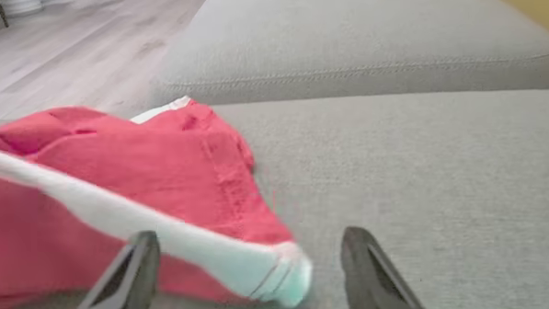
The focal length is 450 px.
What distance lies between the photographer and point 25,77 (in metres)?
1.86

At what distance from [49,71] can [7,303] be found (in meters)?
1.96

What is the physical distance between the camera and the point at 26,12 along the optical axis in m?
3.10

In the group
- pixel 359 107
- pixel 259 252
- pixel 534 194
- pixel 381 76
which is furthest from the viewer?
pixel 381 76

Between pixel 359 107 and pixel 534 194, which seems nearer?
pixel 534 194

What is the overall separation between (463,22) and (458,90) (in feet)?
0.40

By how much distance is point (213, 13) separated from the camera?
0.82 meters

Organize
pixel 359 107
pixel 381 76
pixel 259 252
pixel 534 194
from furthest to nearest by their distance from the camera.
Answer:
pixel 381 76, pixel 359 107, pixel 534 194, pixel 259 252

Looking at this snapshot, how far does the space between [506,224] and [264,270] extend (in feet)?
0.42

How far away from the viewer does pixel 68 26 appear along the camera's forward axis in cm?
264.1

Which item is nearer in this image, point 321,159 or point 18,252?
point 18,252

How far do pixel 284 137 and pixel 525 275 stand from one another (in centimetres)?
17.8

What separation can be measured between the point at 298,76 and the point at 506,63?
0.820 feet

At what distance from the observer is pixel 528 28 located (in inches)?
25.28

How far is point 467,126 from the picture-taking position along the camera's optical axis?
32.5 cm

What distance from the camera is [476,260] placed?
0.21 metres

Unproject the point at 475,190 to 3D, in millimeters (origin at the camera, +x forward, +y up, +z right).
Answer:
(254, -20, 109)

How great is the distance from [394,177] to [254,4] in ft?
2.02

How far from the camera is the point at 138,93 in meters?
1.57

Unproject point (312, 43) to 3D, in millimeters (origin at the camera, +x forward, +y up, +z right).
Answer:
(625, 145, 48)

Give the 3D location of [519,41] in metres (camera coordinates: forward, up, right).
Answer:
(0.605, 0.139, 0.305)

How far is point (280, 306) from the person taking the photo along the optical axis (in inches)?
7.43
